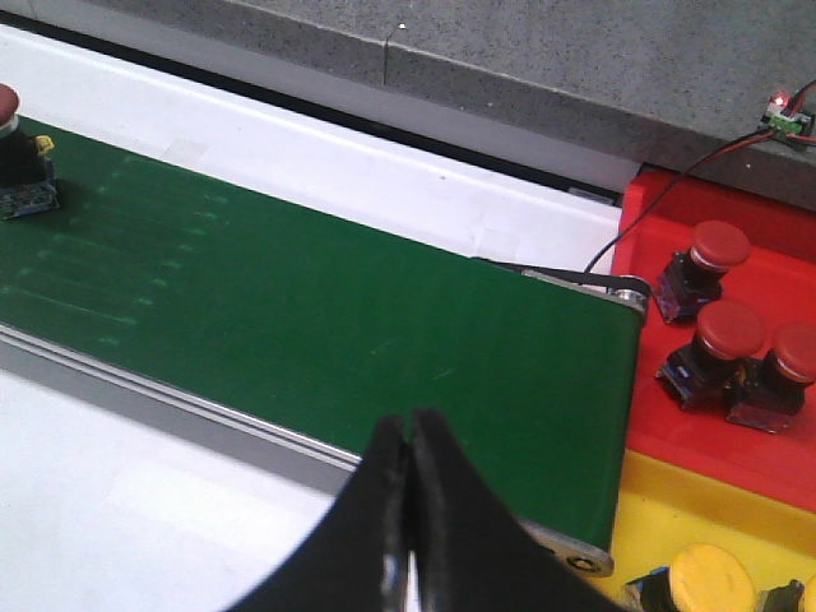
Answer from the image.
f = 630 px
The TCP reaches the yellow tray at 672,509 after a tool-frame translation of 155 mm to the right, 182 mm down and 210 mm forward.
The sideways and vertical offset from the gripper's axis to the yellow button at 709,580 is 133 mm to the right and 149 mm down.
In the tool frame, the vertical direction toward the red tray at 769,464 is down.
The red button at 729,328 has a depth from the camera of 368 mm.
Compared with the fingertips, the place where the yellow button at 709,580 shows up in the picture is lower.
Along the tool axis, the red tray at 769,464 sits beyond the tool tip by 239 mm.
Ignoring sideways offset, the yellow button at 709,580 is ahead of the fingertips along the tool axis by 123 mm.
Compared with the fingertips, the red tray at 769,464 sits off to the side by 225 mm to the right.
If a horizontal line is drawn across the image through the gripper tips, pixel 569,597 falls below it.
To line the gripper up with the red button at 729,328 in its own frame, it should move 185 mm to the right and 78 mm down.
